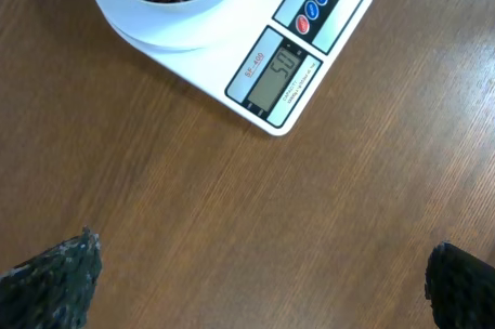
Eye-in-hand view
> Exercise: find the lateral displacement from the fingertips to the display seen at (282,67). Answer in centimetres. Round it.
1 right
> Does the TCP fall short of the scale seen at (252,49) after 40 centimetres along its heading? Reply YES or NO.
NO
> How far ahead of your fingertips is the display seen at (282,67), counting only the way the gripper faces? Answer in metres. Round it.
0.22
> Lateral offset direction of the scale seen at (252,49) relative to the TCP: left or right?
left
